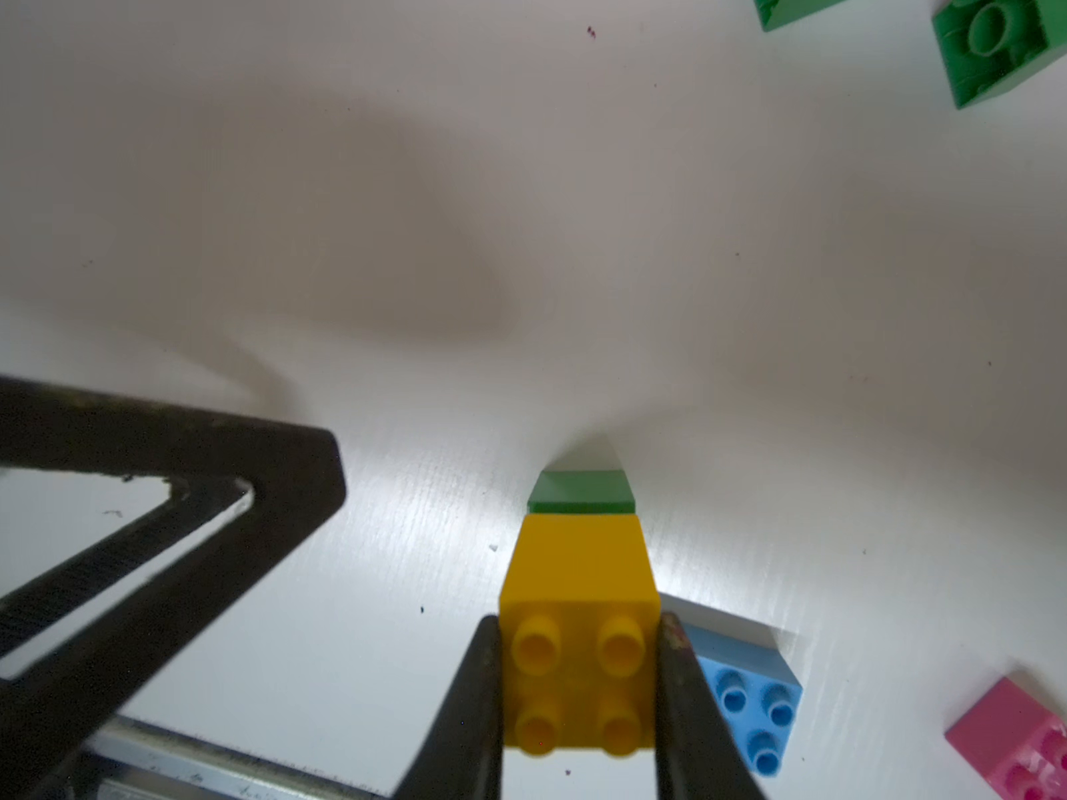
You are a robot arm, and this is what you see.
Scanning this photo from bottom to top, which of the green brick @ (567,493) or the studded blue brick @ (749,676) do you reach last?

The green brick.

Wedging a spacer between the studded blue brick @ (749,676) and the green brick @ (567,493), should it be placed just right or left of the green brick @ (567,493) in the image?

Right.

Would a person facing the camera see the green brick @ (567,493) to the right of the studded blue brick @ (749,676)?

Yes.

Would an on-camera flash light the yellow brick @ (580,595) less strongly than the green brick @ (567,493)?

No.

